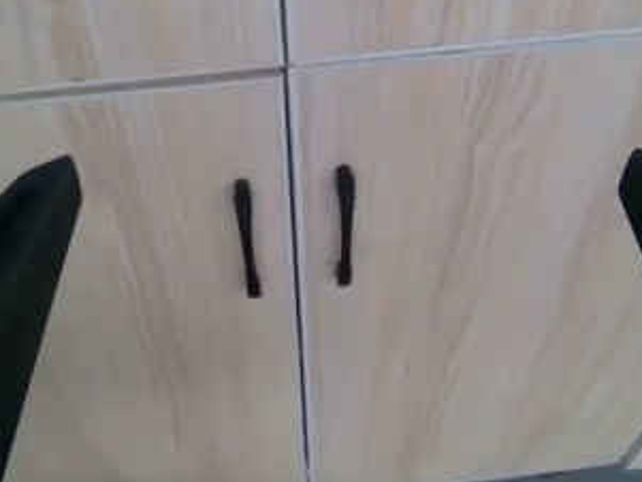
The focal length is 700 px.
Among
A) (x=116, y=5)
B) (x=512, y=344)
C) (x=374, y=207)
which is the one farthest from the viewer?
(x=512, y=344)

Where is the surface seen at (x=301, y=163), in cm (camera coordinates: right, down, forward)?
(-1.4, -5.8, 52.3)

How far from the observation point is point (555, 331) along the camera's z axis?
30.85 inches

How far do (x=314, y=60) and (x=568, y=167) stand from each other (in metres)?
0.264

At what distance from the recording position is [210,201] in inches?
21.40

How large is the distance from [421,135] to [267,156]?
0.377 ft

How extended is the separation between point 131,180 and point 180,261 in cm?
11.5

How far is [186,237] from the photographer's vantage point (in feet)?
1.892

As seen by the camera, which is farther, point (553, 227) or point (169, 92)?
point (553, 227)

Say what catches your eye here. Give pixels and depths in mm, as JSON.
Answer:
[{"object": "cabinet doors", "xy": [278, 248], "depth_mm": 610}]

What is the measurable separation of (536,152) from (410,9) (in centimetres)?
19.7

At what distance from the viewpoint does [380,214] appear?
0.594 metres

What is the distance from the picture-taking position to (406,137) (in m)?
0.521

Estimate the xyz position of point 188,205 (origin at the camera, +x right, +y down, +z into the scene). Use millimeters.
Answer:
(-102, -27, 543)

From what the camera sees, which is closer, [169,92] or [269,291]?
[169,92]

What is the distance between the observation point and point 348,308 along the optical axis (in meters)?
0.716

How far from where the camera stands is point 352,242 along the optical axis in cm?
62.0

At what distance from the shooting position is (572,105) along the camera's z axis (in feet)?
1.746
